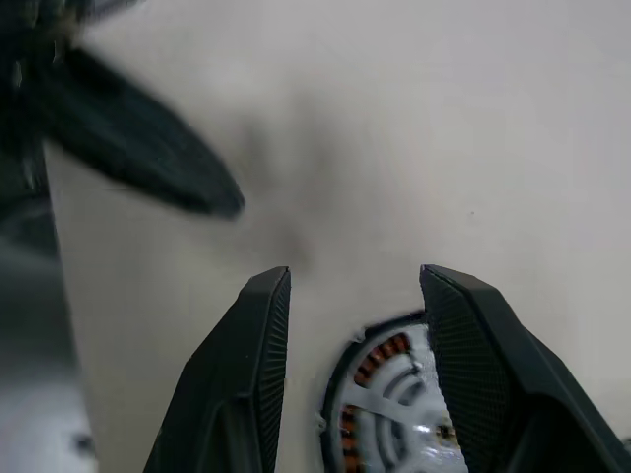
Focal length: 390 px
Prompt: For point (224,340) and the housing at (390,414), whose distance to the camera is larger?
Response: housing at (390,414)

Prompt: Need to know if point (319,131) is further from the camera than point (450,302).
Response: Yes

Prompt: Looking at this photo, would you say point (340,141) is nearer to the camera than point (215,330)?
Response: No

